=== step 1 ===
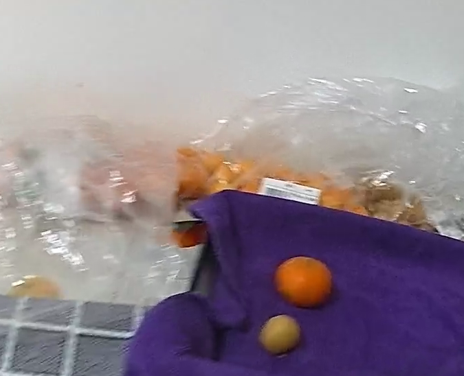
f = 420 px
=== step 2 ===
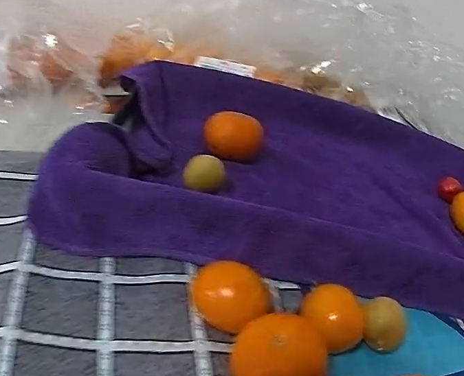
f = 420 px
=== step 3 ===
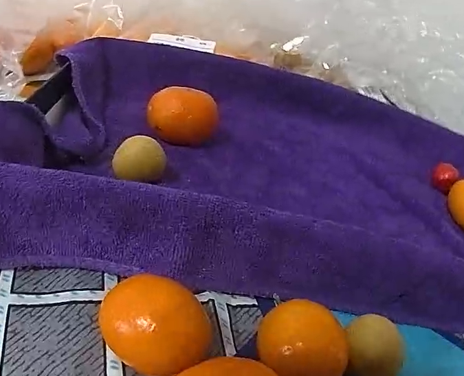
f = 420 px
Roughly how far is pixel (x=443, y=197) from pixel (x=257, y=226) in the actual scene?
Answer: Roughly 0.206 metres.
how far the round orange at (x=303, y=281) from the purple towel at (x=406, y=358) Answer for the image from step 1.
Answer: ~0.096 metres
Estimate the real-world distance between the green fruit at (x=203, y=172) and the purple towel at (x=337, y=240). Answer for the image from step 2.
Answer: I get 0.090 metres.
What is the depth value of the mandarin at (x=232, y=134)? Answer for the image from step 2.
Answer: 0.291 metres, roughly.
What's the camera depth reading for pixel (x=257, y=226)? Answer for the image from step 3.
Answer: That's 0.150 metres.
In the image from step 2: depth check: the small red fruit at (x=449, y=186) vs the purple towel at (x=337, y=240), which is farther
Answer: The small red fruit.
